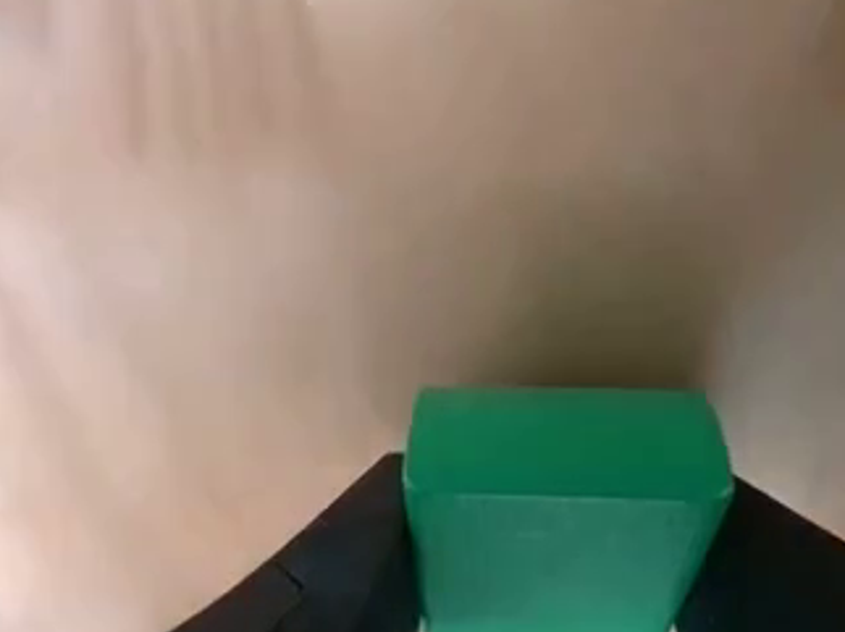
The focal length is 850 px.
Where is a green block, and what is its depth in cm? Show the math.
Position in the image: (568, 483)
Endpoints: (410, 519), (720, 519)
Span in the image = 720 - 410 = 310 px
Real span ≈ 3.0 cm
Depth = focal length * real span / span in the image = 850 * 3.0 / 310 = 8.2 cm
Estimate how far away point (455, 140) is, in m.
0.085
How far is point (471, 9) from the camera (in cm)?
7.7
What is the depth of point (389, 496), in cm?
9.2
